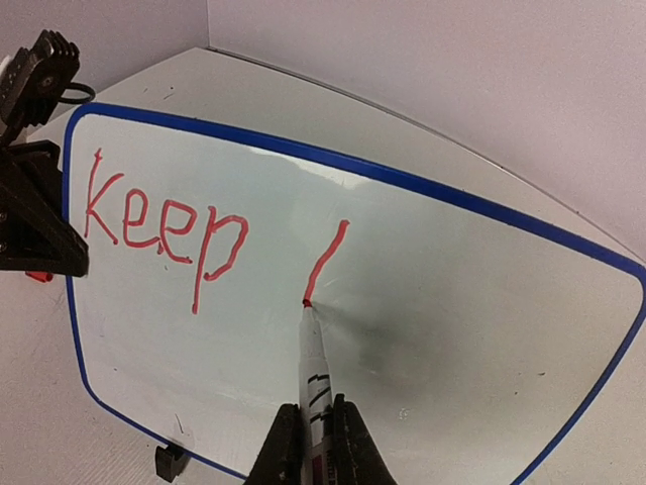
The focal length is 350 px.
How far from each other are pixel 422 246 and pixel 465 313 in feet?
0.111

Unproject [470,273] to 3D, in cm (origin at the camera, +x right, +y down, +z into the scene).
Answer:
(5.8, 1.1, 12.2)

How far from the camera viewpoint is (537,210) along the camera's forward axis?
16.77 inches

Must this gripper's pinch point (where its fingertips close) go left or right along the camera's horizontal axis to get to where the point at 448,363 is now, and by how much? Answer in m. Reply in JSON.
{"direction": "right", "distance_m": 0.054}

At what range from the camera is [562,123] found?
0.398 m

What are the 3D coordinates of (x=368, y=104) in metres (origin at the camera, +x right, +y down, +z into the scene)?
(0.095, -0.251, 0.588)

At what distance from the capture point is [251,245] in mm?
139

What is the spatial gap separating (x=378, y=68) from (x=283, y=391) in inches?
21.25

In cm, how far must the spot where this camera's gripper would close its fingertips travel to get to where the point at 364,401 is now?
6.5

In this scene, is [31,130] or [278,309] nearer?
[278,309]

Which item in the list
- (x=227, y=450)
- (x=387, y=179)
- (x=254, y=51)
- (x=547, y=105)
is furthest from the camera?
(x=254, y=51)

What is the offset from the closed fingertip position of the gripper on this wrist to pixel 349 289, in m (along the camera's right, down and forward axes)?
(0.011, -0.033, 0.042)

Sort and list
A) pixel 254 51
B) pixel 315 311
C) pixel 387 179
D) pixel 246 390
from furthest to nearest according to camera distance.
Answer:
pixel 254 51
pixel 246 390
pixel 315 311
pixel 387 179

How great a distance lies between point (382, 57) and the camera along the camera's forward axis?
1.694ft

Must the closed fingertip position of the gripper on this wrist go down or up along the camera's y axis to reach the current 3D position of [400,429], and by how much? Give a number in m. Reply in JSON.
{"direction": "down", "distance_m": 0.041}

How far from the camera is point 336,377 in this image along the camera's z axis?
150 millimetres

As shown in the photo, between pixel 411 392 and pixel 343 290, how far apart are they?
0.194 feet

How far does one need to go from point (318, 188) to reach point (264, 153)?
24 mm

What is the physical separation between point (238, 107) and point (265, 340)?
449 millimetres

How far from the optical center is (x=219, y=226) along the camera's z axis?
5.51 inches

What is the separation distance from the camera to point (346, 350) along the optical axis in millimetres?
144

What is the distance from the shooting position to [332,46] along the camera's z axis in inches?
21.86

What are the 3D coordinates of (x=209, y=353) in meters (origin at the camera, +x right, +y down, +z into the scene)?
(-0.054, 0.055, 0.163)

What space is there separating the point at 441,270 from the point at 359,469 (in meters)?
0.083

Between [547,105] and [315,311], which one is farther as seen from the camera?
[547,105]

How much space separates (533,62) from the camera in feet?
1.218

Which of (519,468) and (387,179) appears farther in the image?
(519,468)
